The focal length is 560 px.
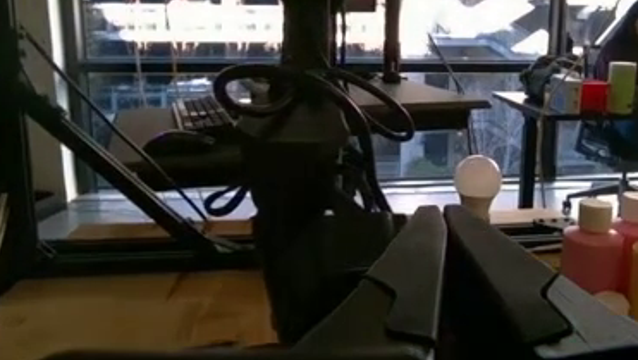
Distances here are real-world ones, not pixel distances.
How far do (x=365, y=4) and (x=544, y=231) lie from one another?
61.3 centimetres

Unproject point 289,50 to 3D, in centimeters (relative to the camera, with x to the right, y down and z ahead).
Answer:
(-2.3, -10.7, 46.2)

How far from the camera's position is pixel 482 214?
663 millimetres

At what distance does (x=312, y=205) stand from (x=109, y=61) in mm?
3634

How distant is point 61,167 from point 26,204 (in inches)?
122.75

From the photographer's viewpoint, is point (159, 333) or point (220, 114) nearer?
point (159, 333)

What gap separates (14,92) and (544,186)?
3.50 metres

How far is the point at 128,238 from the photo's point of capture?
80.9cm

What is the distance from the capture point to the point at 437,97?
1234 mm

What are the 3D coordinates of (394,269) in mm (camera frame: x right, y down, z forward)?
(11, 12, 77)

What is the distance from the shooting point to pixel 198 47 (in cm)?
357.9

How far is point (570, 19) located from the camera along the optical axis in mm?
3437

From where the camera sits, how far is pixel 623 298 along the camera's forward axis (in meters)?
0.42

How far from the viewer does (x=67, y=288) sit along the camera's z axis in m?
0.71

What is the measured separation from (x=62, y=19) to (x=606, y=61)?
3.17m

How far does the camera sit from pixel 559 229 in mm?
777

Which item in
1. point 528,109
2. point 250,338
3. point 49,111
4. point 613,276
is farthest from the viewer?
point 528,109

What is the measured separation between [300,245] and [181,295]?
392 mm

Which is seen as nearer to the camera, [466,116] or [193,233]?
[193,233]

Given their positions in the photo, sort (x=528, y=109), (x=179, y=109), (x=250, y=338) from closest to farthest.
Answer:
1. (x=250, y=338)
2. (x=179, y=109)
3. (x=528, y=109)

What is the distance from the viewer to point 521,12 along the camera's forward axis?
3425 mm

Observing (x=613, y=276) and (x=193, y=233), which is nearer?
(x=613, y=276)

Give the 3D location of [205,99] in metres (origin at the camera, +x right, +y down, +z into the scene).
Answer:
(-0.286, -0.210, 1.471)
